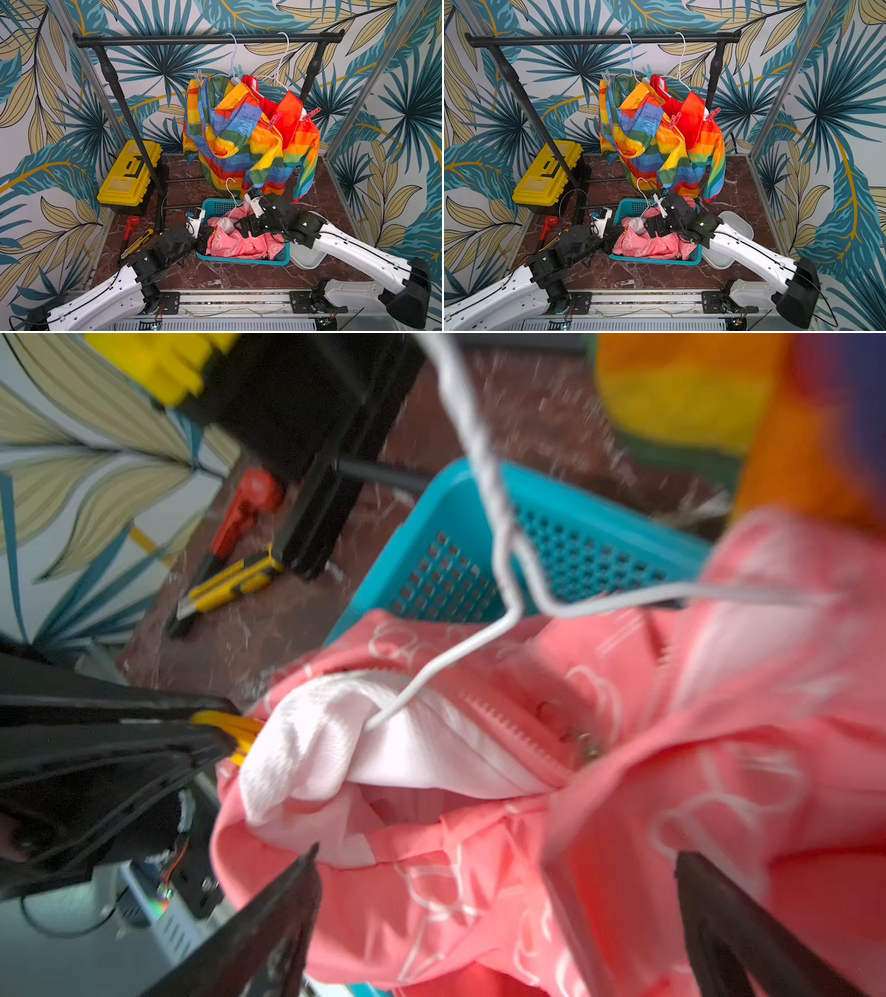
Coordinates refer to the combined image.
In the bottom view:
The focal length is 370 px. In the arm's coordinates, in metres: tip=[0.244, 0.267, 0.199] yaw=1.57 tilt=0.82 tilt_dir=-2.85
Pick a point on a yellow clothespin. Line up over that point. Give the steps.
Yellow clothespin: at (231, 731)
Where the gripper would land: (542, 842)
Gap right in the picture ≈ -0.110 m
Gap up in the picture ≈ 0.038 m
Picture right, in the arm's axes = (cos(yaw), sin(yaw)) = (cos(1.57), sin(1.57)) = (0.001, 1.000)
Picture up, in the arm's axes = (-sin(yaw), cos(yaw)) = (-1.000, 0.001)
Move = gap right * picture right + gap up * picture up = -0.110 * (0.001, 1.000) + 0.038 * (-1.000, 0.001) = (-0.038, -0.110) m
New position = tip + move = (0.244, 0.267) + (-0.038, -0.110) = (0.206, 0.157) m
Distance to move = sqrt((-0.038)^2 + (-0.110)^2) = 0.116 m
Lined up already (within 0.02 m)? 0.116 >= 0.02, so no
